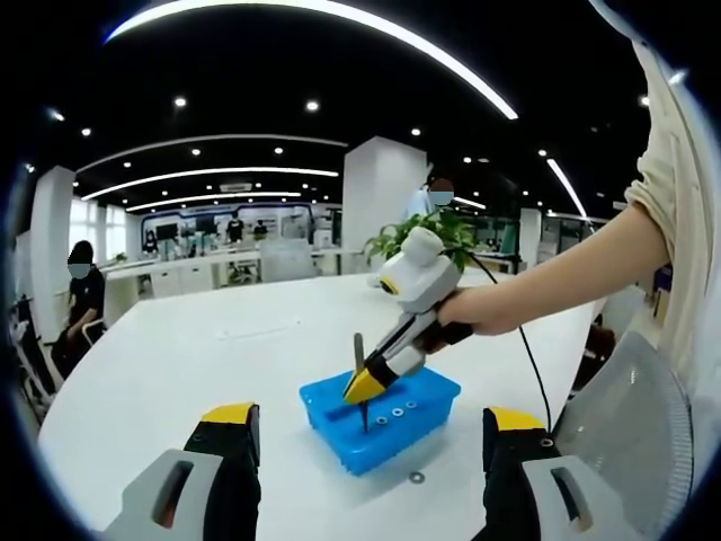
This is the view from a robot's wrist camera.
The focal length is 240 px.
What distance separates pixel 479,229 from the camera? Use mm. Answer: 4738
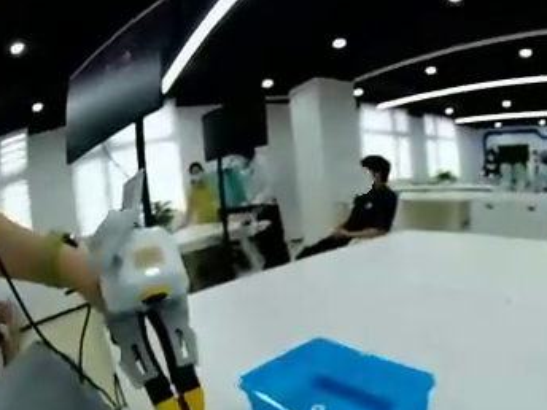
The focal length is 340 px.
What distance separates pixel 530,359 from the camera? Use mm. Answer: 286
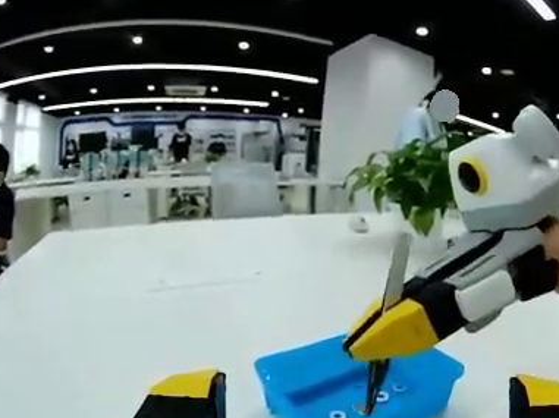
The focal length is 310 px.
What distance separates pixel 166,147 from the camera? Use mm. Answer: 5371
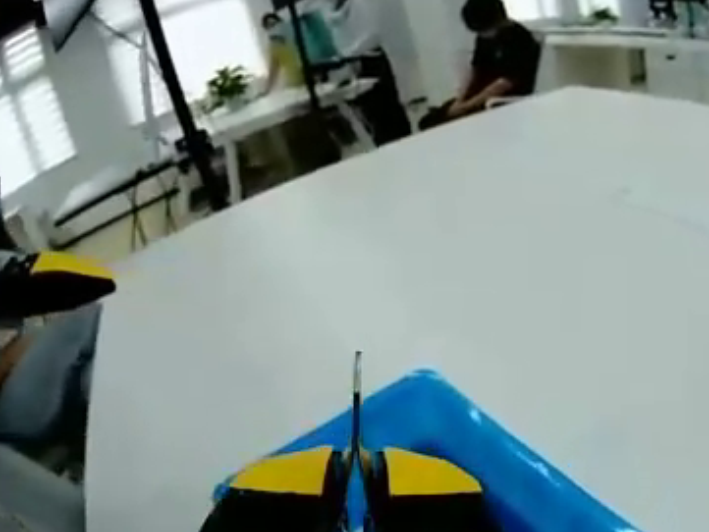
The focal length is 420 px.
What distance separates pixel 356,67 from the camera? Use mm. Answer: 2145
